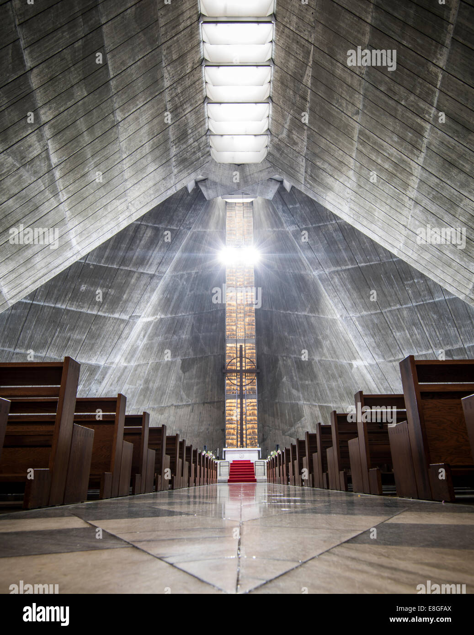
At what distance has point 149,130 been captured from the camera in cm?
726

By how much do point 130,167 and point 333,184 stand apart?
3556mm

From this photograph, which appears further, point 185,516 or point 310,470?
point 310,470

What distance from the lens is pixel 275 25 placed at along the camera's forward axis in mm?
6820

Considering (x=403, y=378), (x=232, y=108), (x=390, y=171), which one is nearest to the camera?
(x=403, y=378)

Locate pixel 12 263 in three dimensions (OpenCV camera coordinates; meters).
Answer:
(-3.39, -0.82, 6.82)

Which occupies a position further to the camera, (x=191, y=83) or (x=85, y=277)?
(x=85, y=277)

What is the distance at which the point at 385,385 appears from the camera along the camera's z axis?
11945 millimetres

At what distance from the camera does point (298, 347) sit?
16.4 meters

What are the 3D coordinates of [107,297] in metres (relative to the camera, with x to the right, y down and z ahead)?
(-3.19, -0.50, 11.13)

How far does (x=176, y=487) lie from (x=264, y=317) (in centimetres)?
1115

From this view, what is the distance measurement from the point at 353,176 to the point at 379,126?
4.00 ft

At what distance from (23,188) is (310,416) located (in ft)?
41.6

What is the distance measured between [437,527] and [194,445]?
15.9m

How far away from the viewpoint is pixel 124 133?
22.3 ft

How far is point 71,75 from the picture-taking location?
18.1 feet

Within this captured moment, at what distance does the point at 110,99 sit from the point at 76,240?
2.51m

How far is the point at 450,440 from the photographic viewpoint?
10.6ft

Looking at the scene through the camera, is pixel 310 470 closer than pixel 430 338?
Yes

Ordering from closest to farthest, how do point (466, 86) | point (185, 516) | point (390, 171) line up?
point (185, 516) → point (466, 86) → point (390, 171)

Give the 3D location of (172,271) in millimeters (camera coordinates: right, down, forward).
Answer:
(-2065, -1486, 14508)

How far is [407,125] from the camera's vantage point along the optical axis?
19.4 feet

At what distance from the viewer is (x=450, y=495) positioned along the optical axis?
283cm
